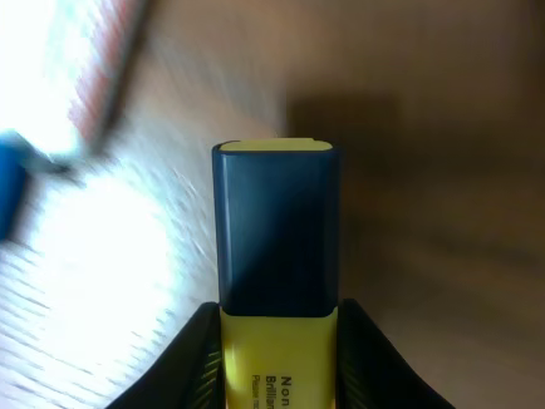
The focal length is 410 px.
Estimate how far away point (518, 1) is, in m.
0.094
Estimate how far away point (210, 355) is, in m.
0.069
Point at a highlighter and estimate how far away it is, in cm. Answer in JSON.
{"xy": [276, 175], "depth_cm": 6.9}
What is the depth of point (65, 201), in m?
0.110
